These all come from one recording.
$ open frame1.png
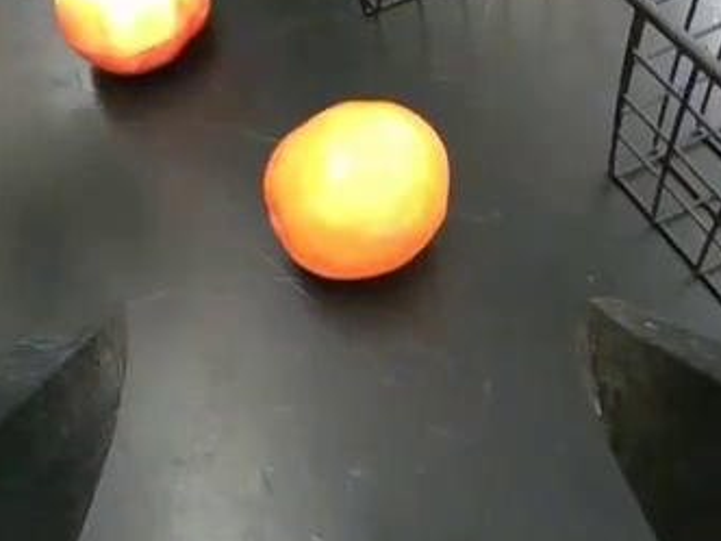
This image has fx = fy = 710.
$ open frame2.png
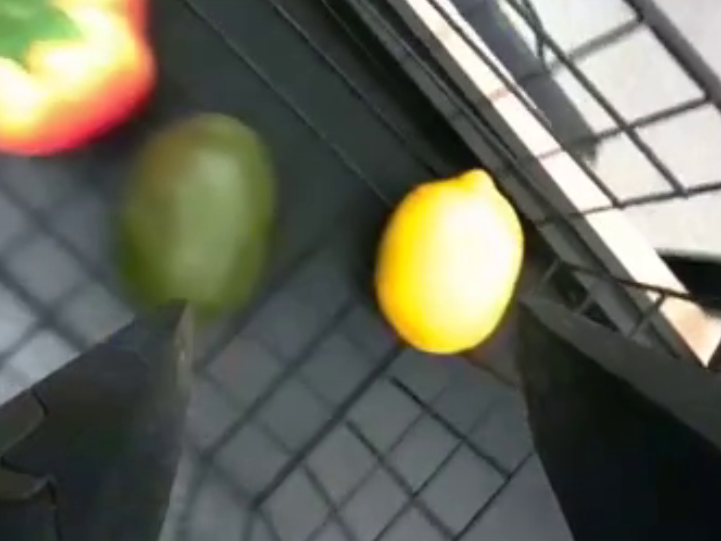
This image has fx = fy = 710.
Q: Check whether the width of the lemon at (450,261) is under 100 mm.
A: Yes.
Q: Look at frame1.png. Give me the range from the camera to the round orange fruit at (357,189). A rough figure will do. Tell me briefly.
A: Somewhere near 272 mm.
